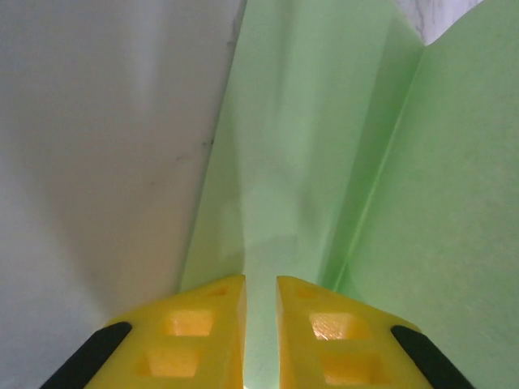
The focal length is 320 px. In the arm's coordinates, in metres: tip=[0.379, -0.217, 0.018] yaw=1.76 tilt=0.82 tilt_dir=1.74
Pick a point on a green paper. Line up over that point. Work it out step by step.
Green paper: at (361, 178)
Going straight down, the gripper lands at: (253, 286)
Gap right in the image ≈ 0.054 m
Gap up in the image ≈ 0.018 m
Image right, in the arm's axes = (cos(yaw), sin(yaw)) = (cos(1.76), sin(1.76)) = (-0.188, 0.982)
Image up, in the arm's axes = (-sin(yaw), cos(yaw)) = (-0.982, -0.188)
Move = gap right · image right + gap up · image up = 0.054 · (-0.188, 0.982) + 0.018 · (-0.982, -0.188) = (-0.028, 0.050) m
Target = tip + move = (0.379, -0.217) + (-0.028, 0.050) = (0.351, -0.167) m
Length of the move = √((-0.028)² + 0.050²) = 0.057 m
Lined up to begin with (within 0.02 m)? 0.057 ≥ 0.02, so no
